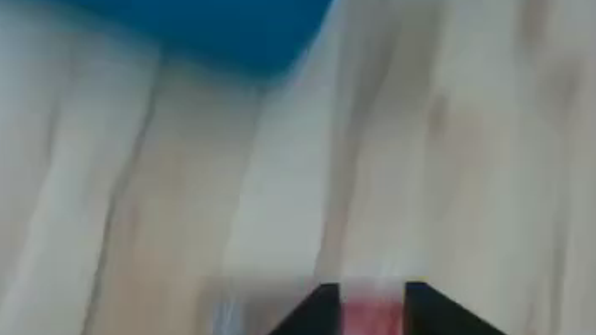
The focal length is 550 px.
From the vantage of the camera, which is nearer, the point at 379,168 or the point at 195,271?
the point at 195,271

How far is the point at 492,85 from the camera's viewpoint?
304 millimetres

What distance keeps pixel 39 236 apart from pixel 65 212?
15mm

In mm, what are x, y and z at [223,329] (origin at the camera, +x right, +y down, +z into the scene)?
(-33, 73, 246)

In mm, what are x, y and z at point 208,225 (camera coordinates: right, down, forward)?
(-42, 28, 258)

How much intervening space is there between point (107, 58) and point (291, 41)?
0.294 feet

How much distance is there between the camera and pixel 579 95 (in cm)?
31.1

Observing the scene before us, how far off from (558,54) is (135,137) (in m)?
0.240

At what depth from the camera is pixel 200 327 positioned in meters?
0.244

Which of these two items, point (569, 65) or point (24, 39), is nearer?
point (24, 39)

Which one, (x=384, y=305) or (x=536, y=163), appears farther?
(x=536, y=163)

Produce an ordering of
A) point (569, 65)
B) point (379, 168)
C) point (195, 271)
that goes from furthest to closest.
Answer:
1. point (569, 65)
2. point (379, 168)
3. point (195, 271)

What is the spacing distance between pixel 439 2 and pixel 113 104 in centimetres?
18.6

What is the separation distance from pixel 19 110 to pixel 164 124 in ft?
0.213

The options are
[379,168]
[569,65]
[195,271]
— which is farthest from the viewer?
[569,65]

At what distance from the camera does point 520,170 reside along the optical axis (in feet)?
0.957

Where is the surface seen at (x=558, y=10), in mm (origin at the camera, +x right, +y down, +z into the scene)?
(156, -93, 326)

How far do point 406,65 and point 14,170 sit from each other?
200 mm

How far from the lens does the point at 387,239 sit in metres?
0.269

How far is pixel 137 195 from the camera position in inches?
10.12

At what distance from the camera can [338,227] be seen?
26.7cm

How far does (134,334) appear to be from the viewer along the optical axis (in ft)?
0.786

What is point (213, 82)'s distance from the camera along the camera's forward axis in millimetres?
279
